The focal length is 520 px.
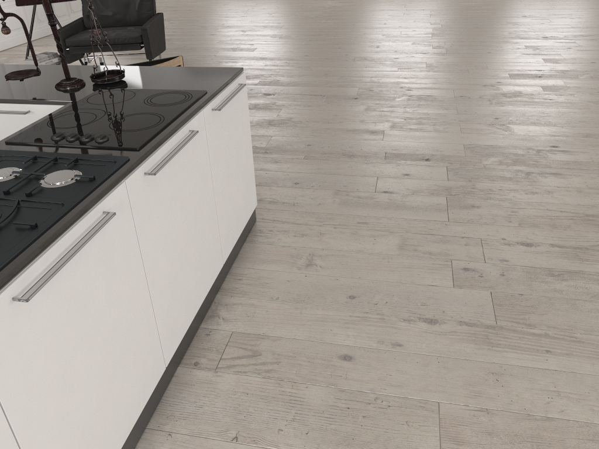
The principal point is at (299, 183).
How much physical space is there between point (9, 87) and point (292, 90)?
3089 mm

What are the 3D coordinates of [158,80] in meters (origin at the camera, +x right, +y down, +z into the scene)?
(-0.66, -0.48, 2.42)

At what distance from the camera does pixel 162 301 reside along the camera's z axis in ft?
5.96

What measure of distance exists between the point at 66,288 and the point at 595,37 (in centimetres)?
730

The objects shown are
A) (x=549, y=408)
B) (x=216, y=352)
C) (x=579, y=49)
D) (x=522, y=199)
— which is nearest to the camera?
(x=549, y=408)

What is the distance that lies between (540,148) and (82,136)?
10.2ft

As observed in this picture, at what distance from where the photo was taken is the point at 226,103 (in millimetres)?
2233

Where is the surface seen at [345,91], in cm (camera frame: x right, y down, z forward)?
(45, -90, 507)

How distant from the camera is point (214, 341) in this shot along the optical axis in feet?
6.98

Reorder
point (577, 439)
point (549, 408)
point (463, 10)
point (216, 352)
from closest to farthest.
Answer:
point (577, 439), point (549, 408), point (216, 352), point (463, 10)

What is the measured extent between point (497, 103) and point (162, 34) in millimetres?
3863

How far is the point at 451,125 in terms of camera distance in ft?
13.6

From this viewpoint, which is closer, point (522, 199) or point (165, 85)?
point (165, 85)

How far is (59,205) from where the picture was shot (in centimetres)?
136

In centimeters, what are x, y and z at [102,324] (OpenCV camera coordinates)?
(-55, 40, 145)

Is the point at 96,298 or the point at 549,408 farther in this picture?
the point at 549,408

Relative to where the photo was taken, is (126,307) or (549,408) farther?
(549,408)

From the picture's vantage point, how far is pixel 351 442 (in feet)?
5.56

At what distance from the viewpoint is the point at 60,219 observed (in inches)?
51.3

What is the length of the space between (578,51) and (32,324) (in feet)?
21.5

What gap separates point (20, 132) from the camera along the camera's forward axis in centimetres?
187

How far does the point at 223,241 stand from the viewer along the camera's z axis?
2.41 metres

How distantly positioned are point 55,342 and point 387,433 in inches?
43.1
